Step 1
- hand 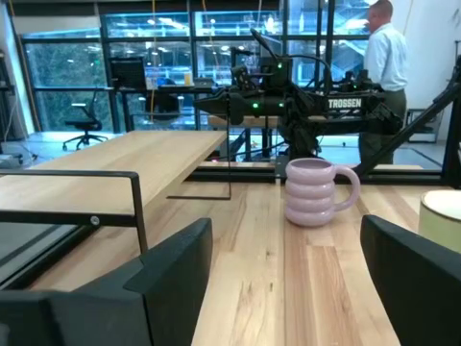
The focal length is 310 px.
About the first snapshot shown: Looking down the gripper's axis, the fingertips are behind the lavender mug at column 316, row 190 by 39 centimetres.
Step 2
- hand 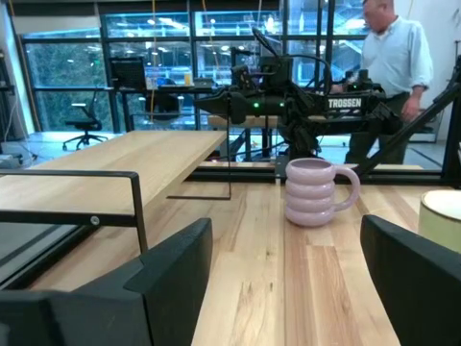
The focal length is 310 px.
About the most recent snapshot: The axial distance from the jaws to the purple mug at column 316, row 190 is 39 centimetres.
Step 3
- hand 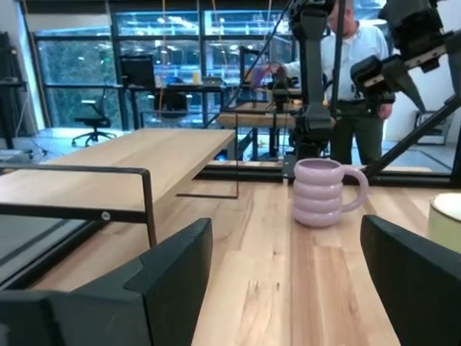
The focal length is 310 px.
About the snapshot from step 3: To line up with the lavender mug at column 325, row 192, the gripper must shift right.
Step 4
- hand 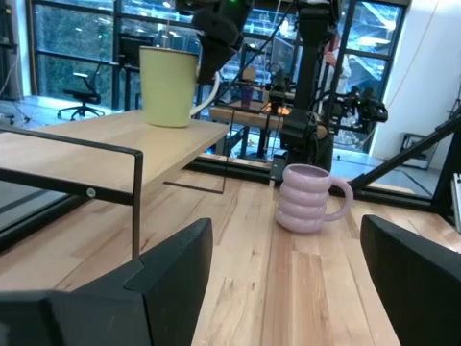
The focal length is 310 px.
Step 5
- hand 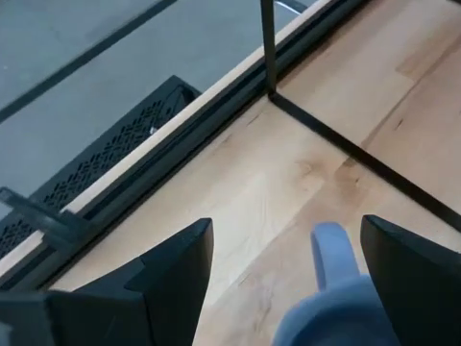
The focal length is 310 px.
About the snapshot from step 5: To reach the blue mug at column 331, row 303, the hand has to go right.
